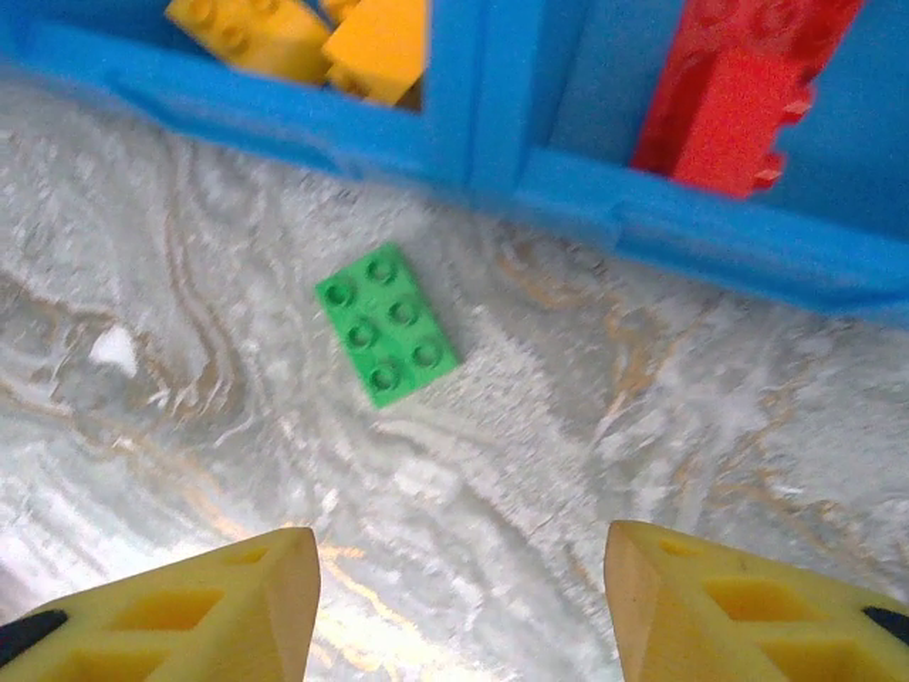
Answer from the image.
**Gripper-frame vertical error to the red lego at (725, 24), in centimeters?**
up by 8.7 cm

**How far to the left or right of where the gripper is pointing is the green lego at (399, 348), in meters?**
left by 0.019 m

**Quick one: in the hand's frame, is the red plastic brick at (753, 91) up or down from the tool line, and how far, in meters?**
up by 0.070 m

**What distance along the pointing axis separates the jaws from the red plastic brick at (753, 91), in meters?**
approx. 0.071 m

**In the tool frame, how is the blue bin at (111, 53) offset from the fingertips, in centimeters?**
left by 10.2 cm, then up by 8.0 cm, then forward by 11.3 cm

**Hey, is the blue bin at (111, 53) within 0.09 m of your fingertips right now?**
no

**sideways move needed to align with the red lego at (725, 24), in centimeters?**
right by 7.5 cm

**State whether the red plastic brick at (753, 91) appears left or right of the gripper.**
right

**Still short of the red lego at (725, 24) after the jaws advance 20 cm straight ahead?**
no

